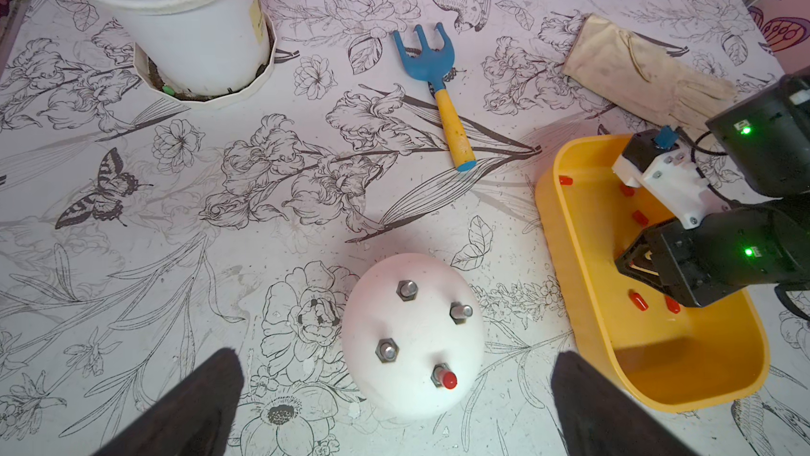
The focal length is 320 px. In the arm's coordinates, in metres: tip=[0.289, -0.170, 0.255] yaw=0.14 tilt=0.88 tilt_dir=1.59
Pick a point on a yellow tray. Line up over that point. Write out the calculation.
Yellow tray: at (688, 360)
Going straight down, the gripper lands at: (371, 349)
Gap right in the image: about 0.344 m
Gap up in the image: about -0.018 m
Image right, in the arm's axes = (cos(yaw), sin(yaw)) = (cos(0.14), sin(0.14)) = (0.990, 0.140)
Image up, in the arm's axes = (-sin(yaw), cos(yaw)) = (-0.140, 0.990)
Move = gap right * image right + gap up * image up = 0.344 * (0.990, 0.140) + (-0.018) * (-0.140, 0.990) = (0.343, 0.030) m
Goal = tip + move = (0.289, -0.170) + (0.343, 0.030) = (0.632, -0.140) m
Distance to move = sqrt(0.343^2 + 0.030^2) = 0.344 m
Lined up already (within 0.02 m)? 0.344 >= 0.02, so no
